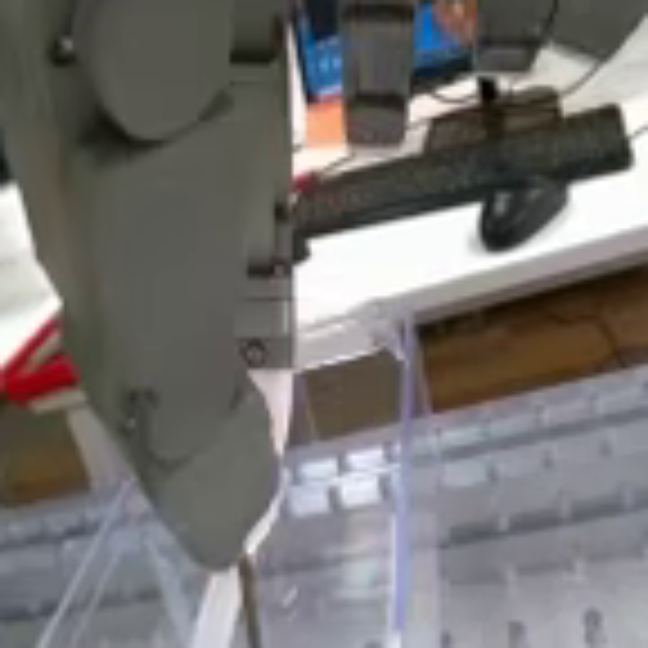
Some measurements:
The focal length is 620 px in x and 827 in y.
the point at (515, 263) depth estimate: 0.562 meters
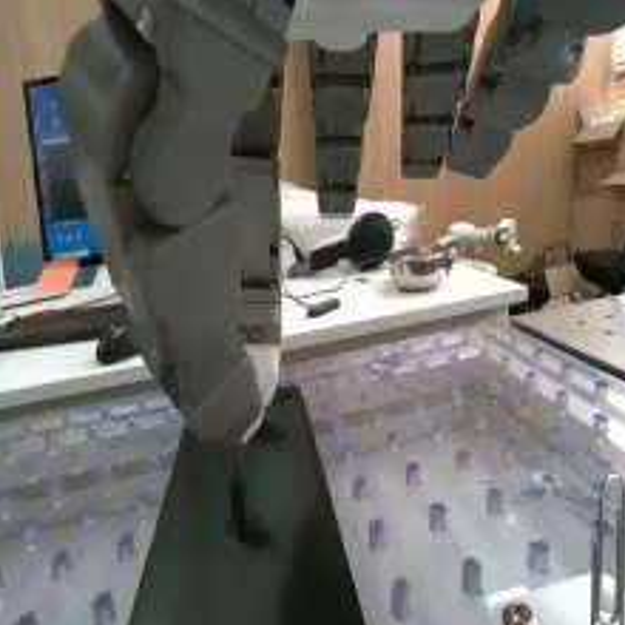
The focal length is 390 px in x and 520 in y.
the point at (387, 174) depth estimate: 2.443 meters
